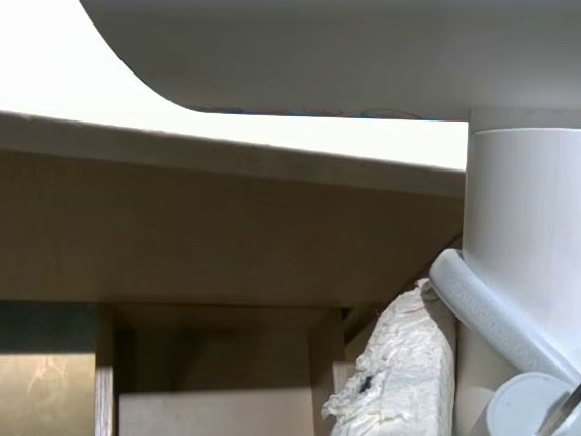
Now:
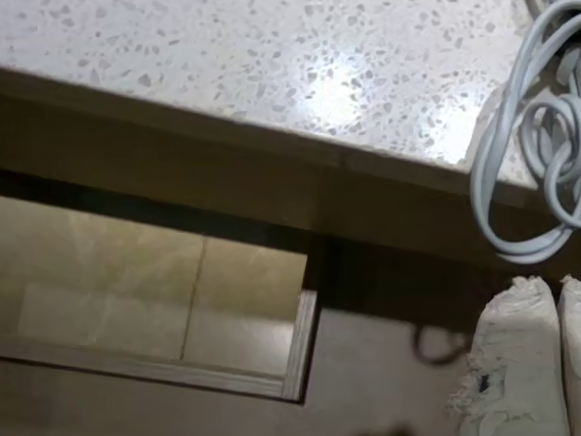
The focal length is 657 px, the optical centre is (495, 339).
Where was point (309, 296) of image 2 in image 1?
[106, 374]
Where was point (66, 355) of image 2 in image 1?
out of view
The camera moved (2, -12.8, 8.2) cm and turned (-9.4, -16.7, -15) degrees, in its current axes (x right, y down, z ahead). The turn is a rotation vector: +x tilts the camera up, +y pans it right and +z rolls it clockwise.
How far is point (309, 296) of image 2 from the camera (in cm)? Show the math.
In image 1: (106, 374)
Lens distortion: small
Without the rotation = (106, 374) rotated by (9.4, 16.7, 15) degrees = (344, 200)
Disparity in y = 200 - 296 = -96 px
Pixels from centre = 200 - 339 = -139 px
Depth = (focal length · move down - pixels from centre · move ahead) / disparity = (657 · (-12.8) - (-139) · 8.2) / (-96) = (-8409.6 - (-1139.8)) / (-96) = -7269.8 / (-96) = 75.7 cm
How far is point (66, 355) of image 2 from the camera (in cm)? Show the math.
In image 1: out of view, so can't triangulate
Depth ≈ 67.9 cm
